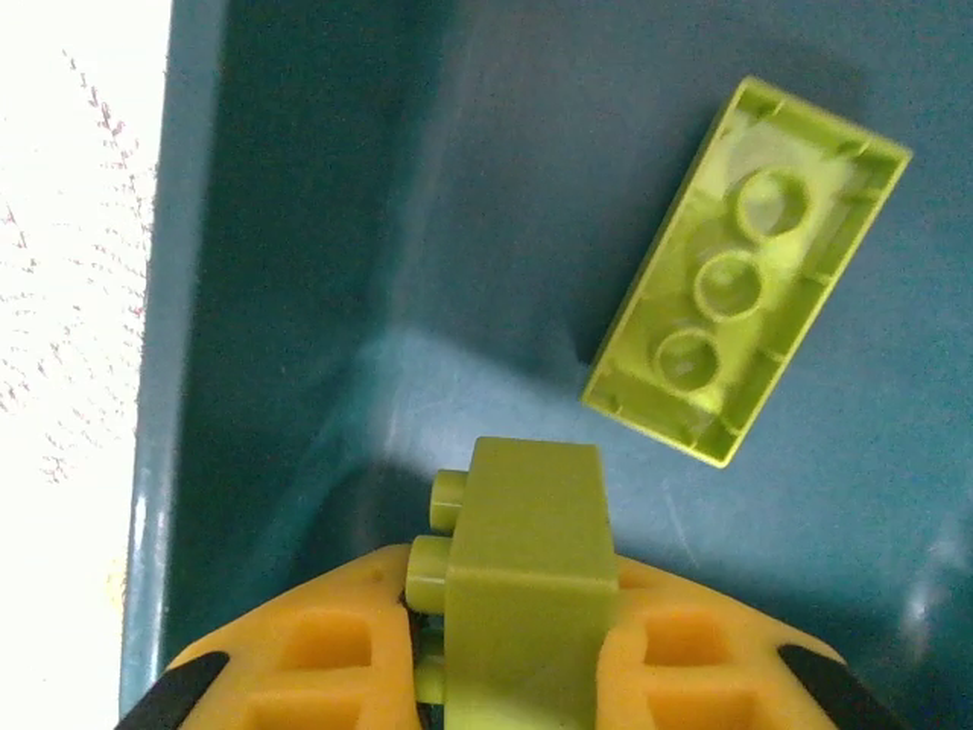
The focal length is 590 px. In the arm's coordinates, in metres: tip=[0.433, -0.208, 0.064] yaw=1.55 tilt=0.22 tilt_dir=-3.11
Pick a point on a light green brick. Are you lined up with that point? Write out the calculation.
Light green brick: pixel (528, 555)
Where the gripper would land: (503, 582)
Error right in the image: about 0.004 m
Error up in the image: about 0.017 m
Image right, in the arm's axes = (cos(yaw), sin(yaw)) = (cos(1.55), sin(1.55)) = (0.021, 1.000)
Image up, in the arm's axes = (-sin(yaw), cos(yaw)) = (-1.000, 0.021)
Move = error right * image right + error up * image up = 0.004 * (0.021, 1.000) + 0.017 * (-1.000, 0.021) = (-0.017, 0.004) m
Target = tip + move = (0.433, -0.208) + (-0.017, 0.004) = (0.416, -0.204) m
Distance to move = sqrt((-0.017)^2 + 0.004^2) = 0.017 m
Lined up (within 0.02 m)? 0.017 < 0.02, so yes
